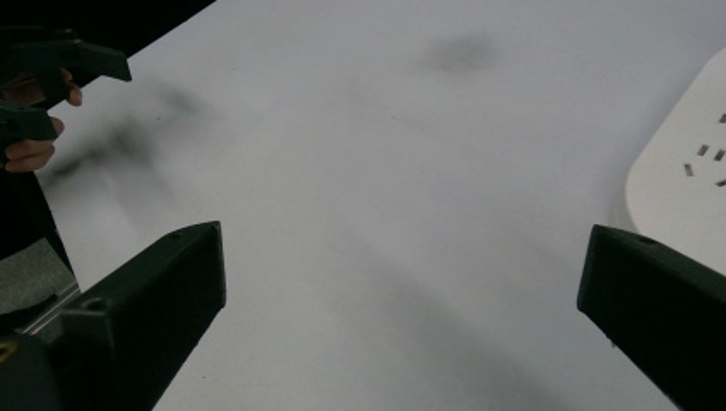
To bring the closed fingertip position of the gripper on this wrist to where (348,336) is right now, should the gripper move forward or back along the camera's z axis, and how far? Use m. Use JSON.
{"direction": "forward", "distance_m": 0.090}

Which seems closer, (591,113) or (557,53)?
(591,113)

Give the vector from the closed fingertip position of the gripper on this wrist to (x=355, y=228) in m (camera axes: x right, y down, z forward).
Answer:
(-0.013, 0.009, 0.130)

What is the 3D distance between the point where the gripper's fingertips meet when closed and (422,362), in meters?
0.104

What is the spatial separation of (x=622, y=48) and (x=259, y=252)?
294 millimetres

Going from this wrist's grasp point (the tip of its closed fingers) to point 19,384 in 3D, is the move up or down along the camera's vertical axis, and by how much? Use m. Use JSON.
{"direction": "down", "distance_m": 0.017}

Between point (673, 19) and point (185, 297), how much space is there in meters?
0.358

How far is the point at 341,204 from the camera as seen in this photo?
25.6 cm

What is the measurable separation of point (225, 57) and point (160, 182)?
7.22 inches

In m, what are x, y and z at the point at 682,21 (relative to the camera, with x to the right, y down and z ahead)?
(0.228, -0.131, 0.264)

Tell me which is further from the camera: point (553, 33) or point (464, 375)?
point (553, 33)

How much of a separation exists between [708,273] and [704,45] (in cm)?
26.8

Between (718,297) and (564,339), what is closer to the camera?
(718,297)

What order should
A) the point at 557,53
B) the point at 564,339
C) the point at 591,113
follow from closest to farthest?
the point at 564,339 → the point at 591,113 → the point at 557,53

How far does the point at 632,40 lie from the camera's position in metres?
0.266

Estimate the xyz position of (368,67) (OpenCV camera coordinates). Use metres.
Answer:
(0.006, -0.125, 0.338)

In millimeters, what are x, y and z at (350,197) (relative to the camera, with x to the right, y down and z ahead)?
(-8, -5, 258)

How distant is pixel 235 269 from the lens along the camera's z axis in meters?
0.251

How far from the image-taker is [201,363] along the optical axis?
218 mm

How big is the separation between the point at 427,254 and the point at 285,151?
0.501ft

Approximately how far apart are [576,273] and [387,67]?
22.9 centimetres

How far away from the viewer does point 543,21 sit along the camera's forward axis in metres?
0.306

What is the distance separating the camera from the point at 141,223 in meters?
0.305

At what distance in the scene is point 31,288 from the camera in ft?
4.265

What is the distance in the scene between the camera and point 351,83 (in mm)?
332

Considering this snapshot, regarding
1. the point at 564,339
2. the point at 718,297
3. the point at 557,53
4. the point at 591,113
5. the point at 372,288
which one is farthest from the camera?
the point at 557,53

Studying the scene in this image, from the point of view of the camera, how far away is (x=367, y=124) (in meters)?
0.296
